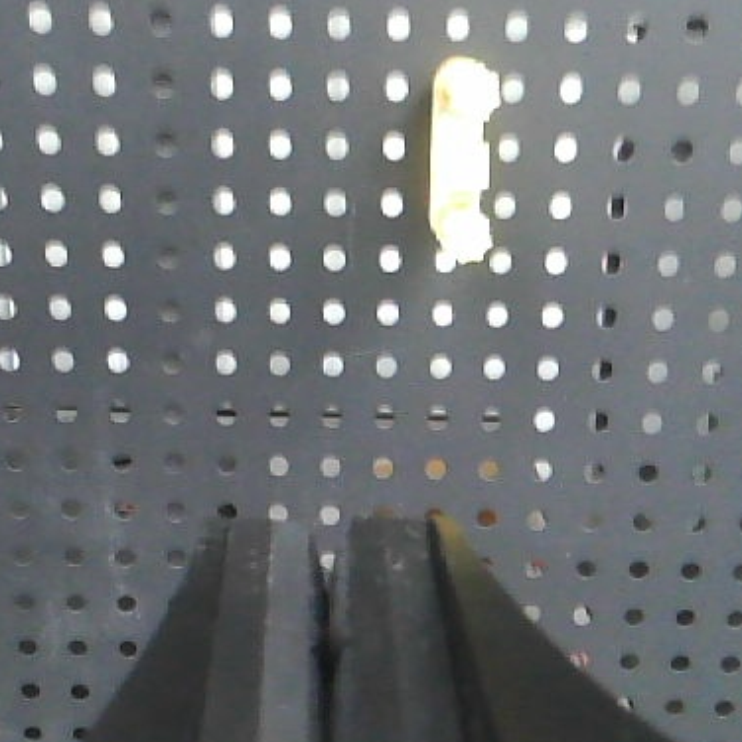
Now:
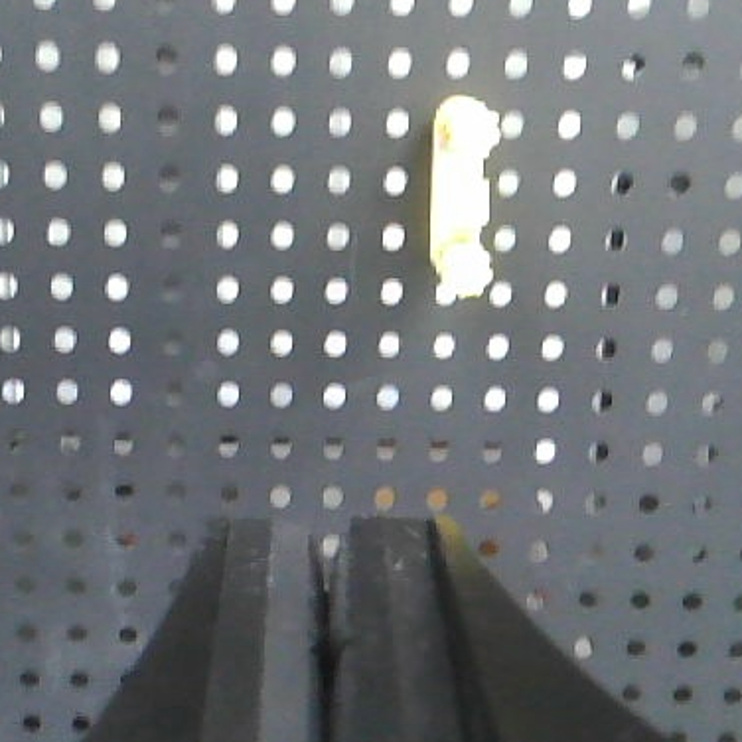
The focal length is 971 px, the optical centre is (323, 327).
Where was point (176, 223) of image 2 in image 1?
[172, 189]
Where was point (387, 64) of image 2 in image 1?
[386, 25]
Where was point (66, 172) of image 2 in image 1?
[60, 137]
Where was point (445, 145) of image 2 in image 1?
[444, 107]
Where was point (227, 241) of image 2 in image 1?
[224, 208]
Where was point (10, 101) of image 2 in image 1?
[3, 64]
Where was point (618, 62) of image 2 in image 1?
[621, 24]
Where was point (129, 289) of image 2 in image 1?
[124, 256]
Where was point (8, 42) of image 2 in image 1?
[0, 3]
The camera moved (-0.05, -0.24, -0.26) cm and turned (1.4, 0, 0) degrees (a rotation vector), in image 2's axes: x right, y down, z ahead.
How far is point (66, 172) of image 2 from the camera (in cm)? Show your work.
Same point in image 1: (60, 137)
Lens distortion: small
Corrected for the turn = (60, 137) rotated by (-1.4, 0, 0) degrees = (61, 162)
Disparity in y = 162 - 172 = -10 px
Pixels from centre = 162 - 327 = -165 px
Depth = (focal length * move down - pixels from centre * move ahead) / disparity = (971 * (-0.24) - (-165) * (-0.26)) / (-10) = (-233.04 - 42.9) / (-10) = -275.94 / (-10) = 27.6 cm
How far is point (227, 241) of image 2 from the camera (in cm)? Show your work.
Same point in image 1: (224, 208)
Lens distortion: small
Corrected for the turn = (224, 208) rotated by (-1.4, 0, 0) degrees = (224, 232)
Disparity in y = 232 - 241 = -9 px, too small to triangulate
Depth by eye: about 28.3 cm
